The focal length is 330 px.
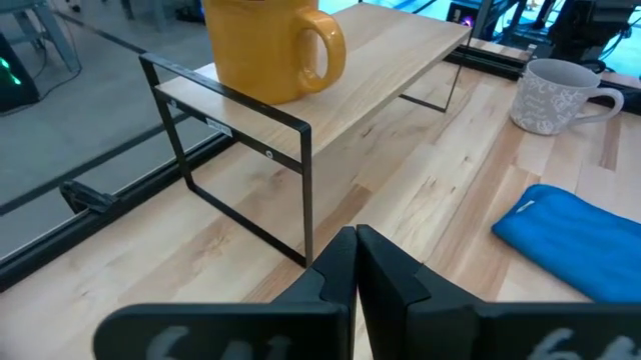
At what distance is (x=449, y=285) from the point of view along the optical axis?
0.213ft

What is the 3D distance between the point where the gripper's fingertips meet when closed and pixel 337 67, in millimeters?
202

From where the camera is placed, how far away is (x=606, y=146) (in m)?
0.528

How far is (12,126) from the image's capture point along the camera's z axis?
1940 millimetres

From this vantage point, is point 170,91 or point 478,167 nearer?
point 170,91

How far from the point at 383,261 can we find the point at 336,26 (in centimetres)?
23.4

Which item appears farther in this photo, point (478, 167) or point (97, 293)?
point (478, 167)

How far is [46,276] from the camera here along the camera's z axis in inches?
13.27

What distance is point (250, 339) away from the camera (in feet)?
0.119

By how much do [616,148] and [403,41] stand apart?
1.329 feet

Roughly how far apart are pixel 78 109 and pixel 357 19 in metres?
2.310

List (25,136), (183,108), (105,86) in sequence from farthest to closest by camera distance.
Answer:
(105,86) → (25,136) → (183,108)

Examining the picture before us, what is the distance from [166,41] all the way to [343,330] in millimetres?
3452

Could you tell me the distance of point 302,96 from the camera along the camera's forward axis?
315 mm

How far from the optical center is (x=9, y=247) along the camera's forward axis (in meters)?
1.337

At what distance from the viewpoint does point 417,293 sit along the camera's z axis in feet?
0.201

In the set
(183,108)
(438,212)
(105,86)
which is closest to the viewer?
(183,108)

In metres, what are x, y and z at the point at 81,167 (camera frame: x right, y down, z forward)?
(-1.279, -0.083, 1.694)

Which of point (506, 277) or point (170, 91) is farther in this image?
point (506, 277)

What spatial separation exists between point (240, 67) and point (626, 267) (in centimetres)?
44.7

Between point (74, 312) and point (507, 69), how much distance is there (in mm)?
823

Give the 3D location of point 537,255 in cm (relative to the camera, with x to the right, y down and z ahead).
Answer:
(23.8, 8.1, 35.8)

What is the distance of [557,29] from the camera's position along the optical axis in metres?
0.620

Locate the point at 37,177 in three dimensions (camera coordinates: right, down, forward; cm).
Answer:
(-146.3, -3.0, 163.9)

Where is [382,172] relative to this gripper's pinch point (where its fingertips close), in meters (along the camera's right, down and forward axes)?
(0.074, -0.035, 0.359)

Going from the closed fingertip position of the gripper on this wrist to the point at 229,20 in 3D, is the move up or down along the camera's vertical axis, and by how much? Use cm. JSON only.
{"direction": "up", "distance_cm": 14.6}

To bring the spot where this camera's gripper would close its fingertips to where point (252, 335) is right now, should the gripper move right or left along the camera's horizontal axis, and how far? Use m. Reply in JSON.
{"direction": "left", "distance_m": 0.018}
